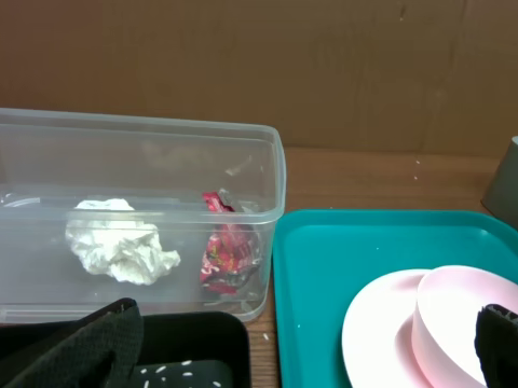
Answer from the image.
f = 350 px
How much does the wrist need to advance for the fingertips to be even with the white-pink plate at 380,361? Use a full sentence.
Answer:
The gripper's remaining advance to be level with the white-pink plate at 380,361 is 11 cm.
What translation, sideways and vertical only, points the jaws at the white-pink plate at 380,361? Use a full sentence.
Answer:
Depth aside, aligning with the white-pink plate at 380,361 needs a move of 5 cm to the right and 16 cm down.
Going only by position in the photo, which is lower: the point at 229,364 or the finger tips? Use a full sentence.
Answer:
The point at 229,364 is lower in the photo.
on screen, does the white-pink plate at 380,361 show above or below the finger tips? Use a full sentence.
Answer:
In the shot, the white-pink plate at 380,361 is below the finger tips.
